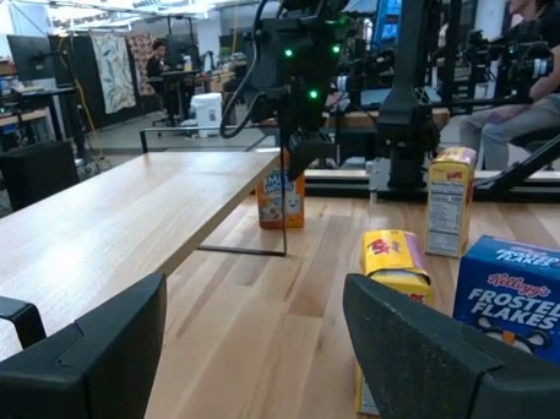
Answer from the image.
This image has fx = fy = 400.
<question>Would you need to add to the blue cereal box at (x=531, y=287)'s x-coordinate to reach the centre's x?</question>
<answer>No</answer>
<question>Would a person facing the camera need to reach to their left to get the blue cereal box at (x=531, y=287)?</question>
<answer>Yes</answer>
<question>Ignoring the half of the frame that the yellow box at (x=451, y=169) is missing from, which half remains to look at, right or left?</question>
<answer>Right</answer>
